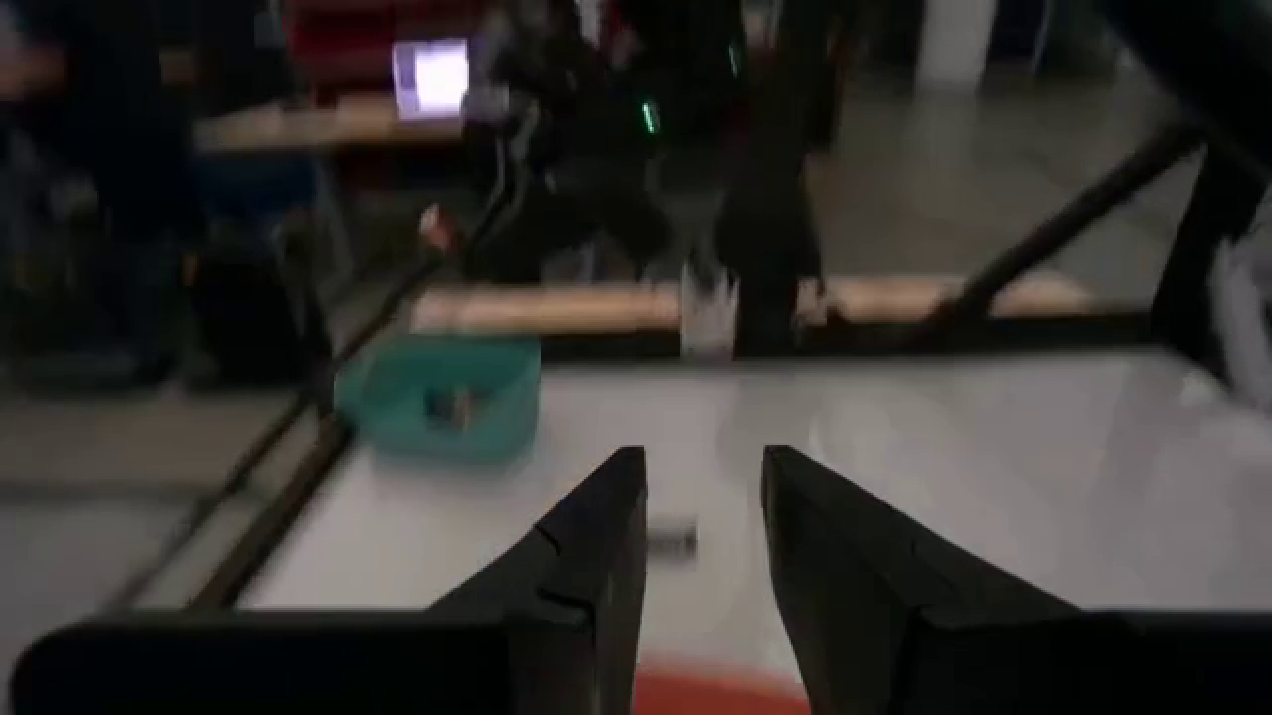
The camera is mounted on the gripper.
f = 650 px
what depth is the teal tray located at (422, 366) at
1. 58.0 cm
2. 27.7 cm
1
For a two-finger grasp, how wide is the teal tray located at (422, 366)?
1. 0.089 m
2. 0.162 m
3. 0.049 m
2
